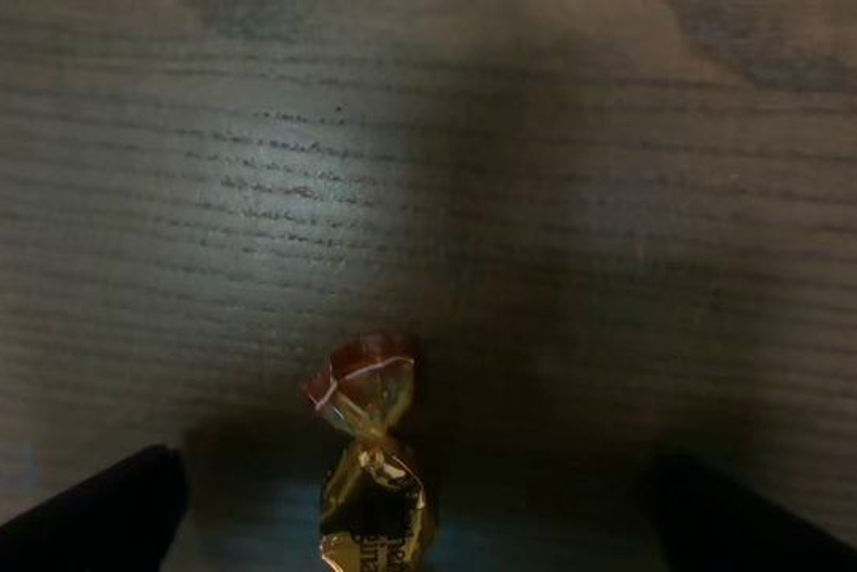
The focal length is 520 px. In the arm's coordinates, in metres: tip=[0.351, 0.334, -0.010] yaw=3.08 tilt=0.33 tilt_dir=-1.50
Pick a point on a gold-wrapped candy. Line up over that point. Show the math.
Gold-wrapped candy: at (380, 521)
Going straight down, the gripper lands at: (422, 450)
Error right in the image ≈ -0.006 m
Error up in the image ≈ -0.006 m
Image right, in the arm's axes = (cos(yaw), sin(yaw)) = (cos(3.08), sin(3.08)) = (-0.998, 0.062)
Image up, in the arm's axes = (-sin(yaw), cos(yaw)) = (-0.062, -0.998)
Move = error right × image right + error up × image up = -0.006 × (-0.998, 0.062) + (-0.006) × (-0.062, -0.998) = (0.006, 0.006) m
Target = tip + move = (0.351, 0.334) + (0.006, 0.006) = (0.357, 0.340) m
Distance to move = √(0.006² + 0.006²) = 0.008 m
Lined up to begin with (within 0.02 m)? 0.008 < 0.02, so yes
